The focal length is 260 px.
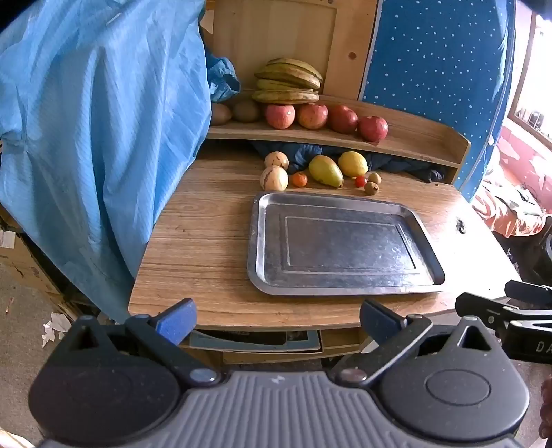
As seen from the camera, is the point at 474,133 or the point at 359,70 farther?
the point at 474,133

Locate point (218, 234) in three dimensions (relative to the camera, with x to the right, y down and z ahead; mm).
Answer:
(-86, -5, 361)

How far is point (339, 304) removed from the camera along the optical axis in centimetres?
29.9

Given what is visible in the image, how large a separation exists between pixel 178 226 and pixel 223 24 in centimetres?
44.2

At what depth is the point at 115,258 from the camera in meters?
0.369

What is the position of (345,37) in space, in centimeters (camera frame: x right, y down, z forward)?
(14.8, -44.4, 42.0)

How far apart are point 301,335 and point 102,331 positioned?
1.206ft

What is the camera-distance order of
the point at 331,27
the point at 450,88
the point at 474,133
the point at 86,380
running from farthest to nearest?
the point at 474,133, the point at 450,88, the point at 331,27, the point at 86,380

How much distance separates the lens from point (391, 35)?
39.8 cm

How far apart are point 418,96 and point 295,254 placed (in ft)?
1.770

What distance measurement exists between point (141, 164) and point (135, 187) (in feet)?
0.110

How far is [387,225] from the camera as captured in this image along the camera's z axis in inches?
16.53

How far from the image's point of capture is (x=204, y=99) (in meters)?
0.409

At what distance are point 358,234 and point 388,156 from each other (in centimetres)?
26.5

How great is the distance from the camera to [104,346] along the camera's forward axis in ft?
0.204

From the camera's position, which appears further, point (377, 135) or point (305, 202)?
point (377, 135)

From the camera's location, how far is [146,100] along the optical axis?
10.82 inches

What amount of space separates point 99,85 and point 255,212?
0.292 m

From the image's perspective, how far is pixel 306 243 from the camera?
0.369 meters

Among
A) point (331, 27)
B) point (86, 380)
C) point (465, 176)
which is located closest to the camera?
point (86, 380)

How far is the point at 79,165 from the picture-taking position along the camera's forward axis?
0.250 metres

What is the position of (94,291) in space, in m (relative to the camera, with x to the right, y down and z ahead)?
(-0.406, 0.119, 0.448)
